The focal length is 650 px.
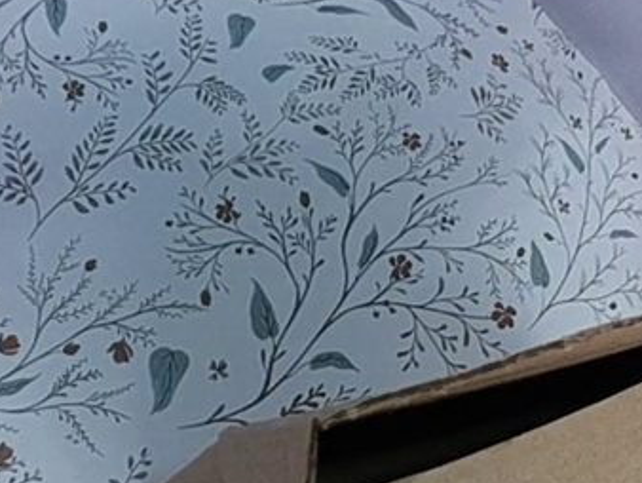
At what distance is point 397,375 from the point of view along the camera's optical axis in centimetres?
35.2

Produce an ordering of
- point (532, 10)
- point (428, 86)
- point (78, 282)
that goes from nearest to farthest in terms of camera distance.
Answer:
point (78, 282)
point (428, 86)
point (532, 10)

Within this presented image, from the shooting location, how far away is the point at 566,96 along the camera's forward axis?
50.0 cm

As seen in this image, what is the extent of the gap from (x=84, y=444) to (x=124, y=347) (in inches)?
2.04

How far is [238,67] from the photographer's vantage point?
0.391 meters

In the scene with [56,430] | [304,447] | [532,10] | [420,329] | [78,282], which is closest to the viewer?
[304,447]

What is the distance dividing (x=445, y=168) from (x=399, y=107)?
51 mm

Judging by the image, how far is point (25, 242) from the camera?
30.4 centimetres

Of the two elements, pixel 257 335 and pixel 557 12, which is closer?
pixel 257 335

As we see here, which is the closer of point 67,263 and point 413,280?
point 67,263

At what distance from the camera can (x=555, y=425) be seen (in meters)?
0.152

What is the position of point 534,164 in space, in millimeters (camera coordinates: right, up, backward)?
(156, 56, -453)

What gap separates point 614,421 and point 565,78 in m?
0.413

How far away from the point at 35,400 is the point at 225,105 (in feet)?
0.656

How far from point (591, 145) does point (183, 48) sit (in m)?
0.324

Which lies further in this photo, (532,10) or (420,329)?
(532,10)

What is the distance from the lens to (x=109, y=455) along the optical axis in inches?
11.12

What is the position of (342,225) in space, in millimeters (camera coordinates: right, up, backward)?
(13, 9, -375)

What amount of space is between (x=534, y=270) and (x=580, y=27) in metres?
0.305

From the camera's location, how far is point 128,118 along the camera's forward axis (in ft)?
1.152

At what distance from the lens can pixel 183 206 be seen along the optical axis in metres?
0.344

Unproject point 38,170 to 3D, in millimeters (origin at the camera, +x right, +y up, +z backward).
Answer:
(-150, 38, -321)

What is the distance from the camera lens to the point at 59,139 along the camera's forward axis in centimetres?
33.1
